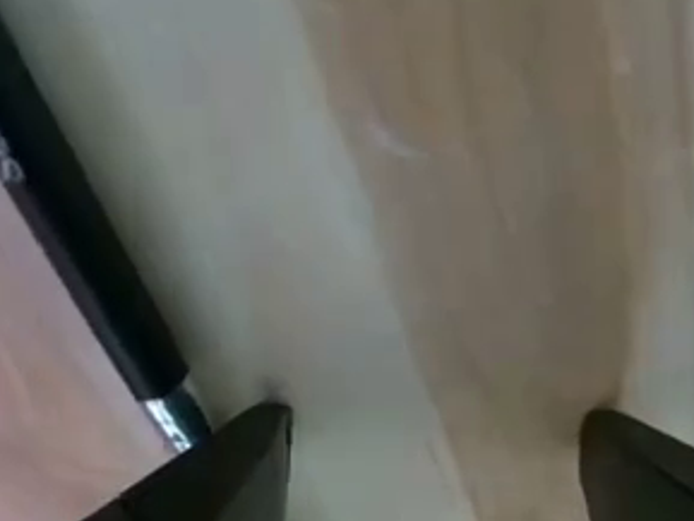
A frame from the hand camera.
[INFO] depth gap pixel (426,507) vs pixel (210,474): 4.8 centimeters.
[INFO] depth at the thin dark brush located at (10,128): 8.7 centimeters.
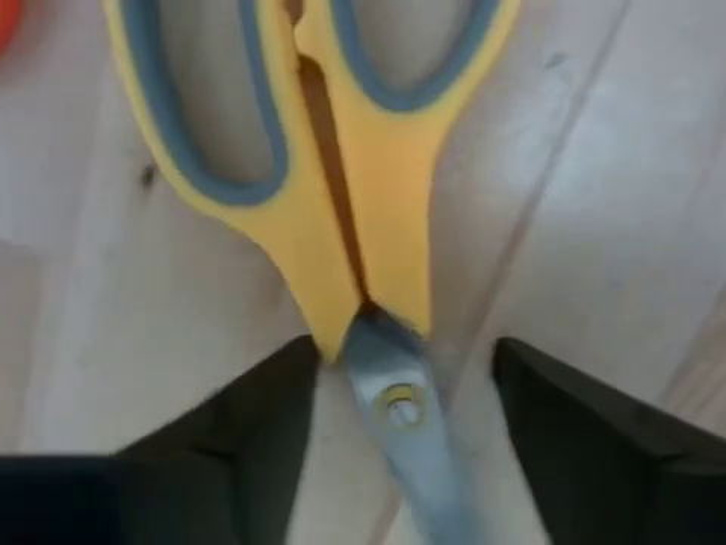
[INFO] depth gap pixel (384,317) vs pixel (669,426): 2.7 centimeters.
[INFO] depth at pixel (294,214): 7.9 centimeters.
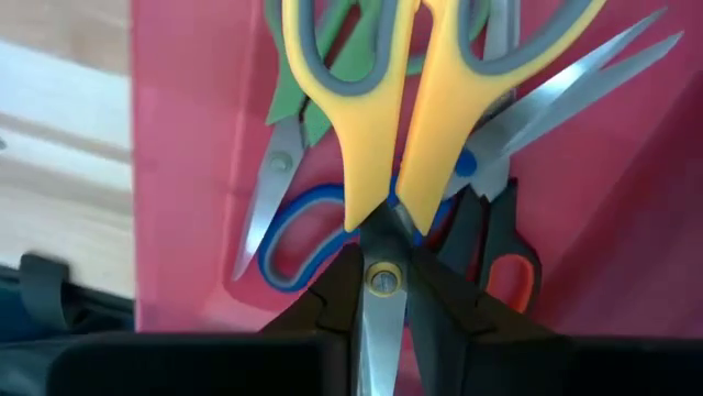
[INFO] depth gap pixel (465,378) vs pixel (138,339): 2.4 centimeters.
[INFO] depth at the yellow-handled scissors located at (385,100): 7.7 centimeters.
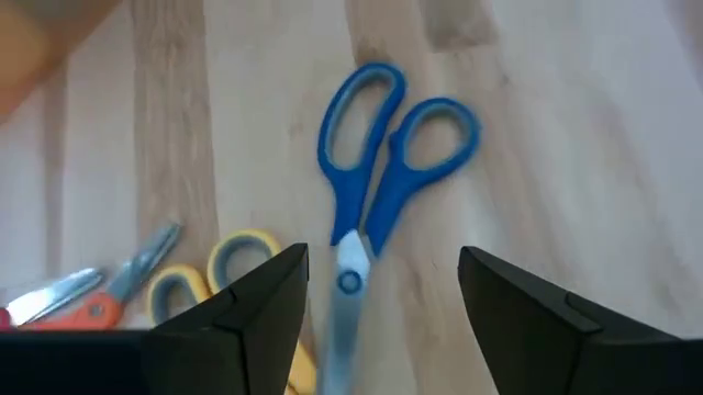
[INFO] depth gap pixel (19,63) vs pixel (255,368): 14.2 centimeters.
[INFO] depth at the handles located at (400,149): 18.6 centimeters.
